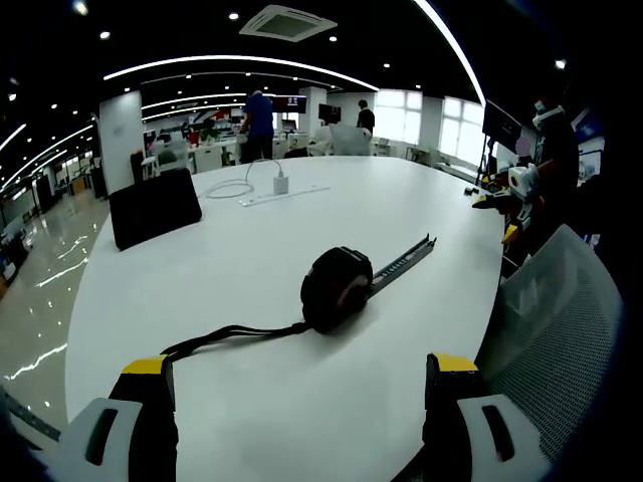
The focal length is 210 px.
Which is further off, the tape measure near (337, 289) or point (218, 141)?

Point (218, 141)

Which is further off, point (437, 194) or point (423, 410)?

Point (437, 194)

Which is further off, point (309, 397) or point (395, 188)?

Point (395, 188)

